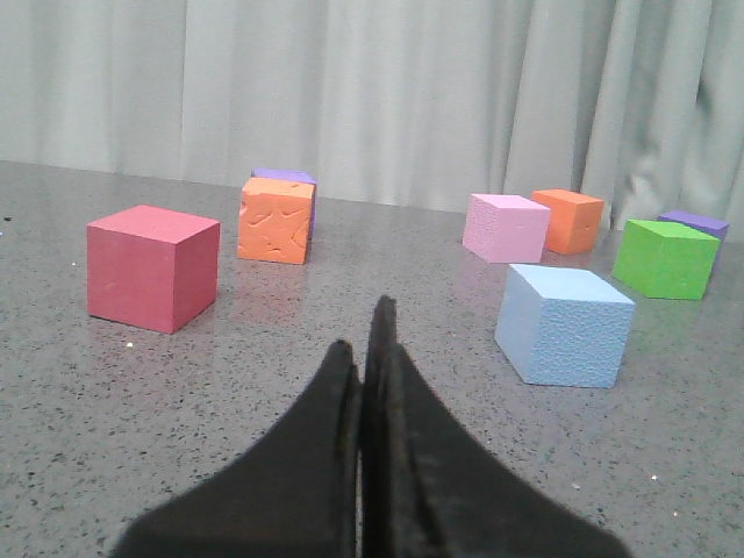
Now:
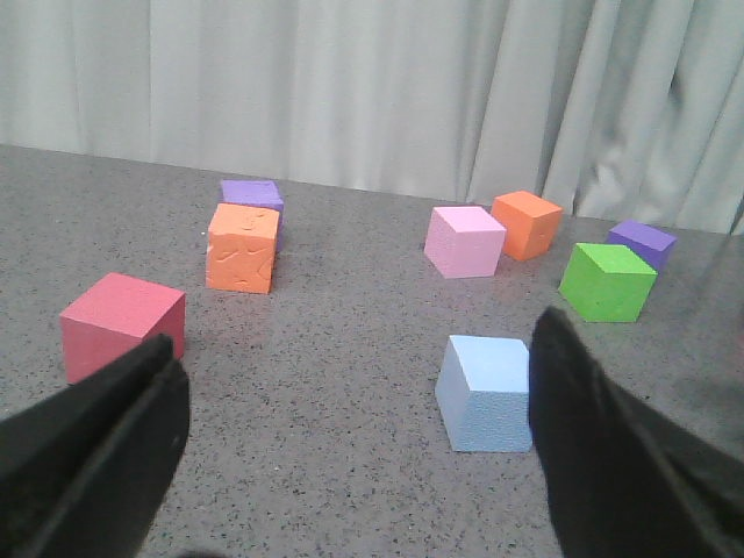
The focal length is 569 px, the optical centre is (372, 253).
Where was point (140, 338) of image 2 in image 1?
[174, 244]
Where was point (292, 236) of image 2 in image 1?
[324, 229]
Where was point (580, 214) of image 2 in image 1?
[618, 228]
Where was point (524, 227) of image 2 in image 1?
[568, 216]
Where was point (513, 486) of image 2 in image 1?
[602, 414]
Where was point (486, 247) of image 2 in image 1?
[531, 227]
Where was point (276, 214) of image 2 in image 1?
[310, 186]
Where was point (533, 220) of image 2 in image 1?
[576, 207]
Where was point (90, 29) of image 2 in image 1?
[127, 46]
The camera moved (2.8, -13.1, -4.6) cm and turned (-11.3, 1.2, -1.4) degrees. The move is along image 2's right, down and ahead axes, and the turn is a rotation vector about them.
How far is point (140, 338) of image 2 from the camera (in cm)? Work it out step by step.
In image 1: (174, 244)
Lens distortion: small
Corrected for the turn = (174, 244) rotated by (11.3, -1.2, 1.4) degrees = (157, 124)
Disparity in y = 124 - 338 = -214 px
Pixels from centre = 124 - 253 = -129 px
Depth = (focal length * move down - pixels from centre * move ahead) / disparity = (569 * (-13.1) - (-129) * (-4.6)) / (-214) = (-7453.9 - 593.4) / (-214) = -8047.3 / (-214) = 37.6 cm
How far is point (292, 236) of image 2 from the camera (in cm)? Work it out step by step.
In image 1: (324, 229)
Lens distortion: small
Corrected for the turn = (324, 229) rotated by (11.3, -1.2, 1.4) degrees = (312, 113)
Disparity in y = 113 - 236 = -123 px
Pixels from centre = 113 - 253 = -140 px
Depth = (focal length * move down - pixels from centre * move ahead) / disparity = (569 * (-13.1) - (-140) * (-4.6)) / (-123) = (-7453.9 - 644) / (-123) = -8097.9 / (-123) = 65.8 cm
